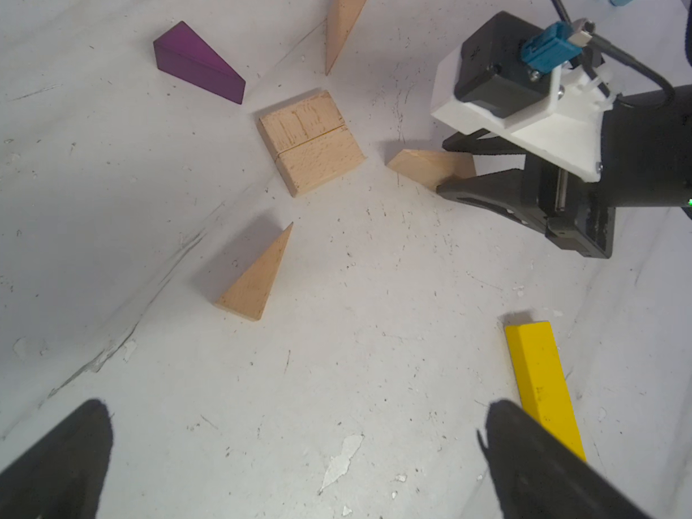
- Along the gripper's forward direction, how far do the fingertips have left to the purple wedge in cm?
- 20.0 cm forward.
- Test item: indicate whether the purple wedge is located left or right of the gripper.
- From what I can see, left.
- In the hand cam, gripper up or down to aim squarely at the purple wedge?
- Up, in the camera frame.
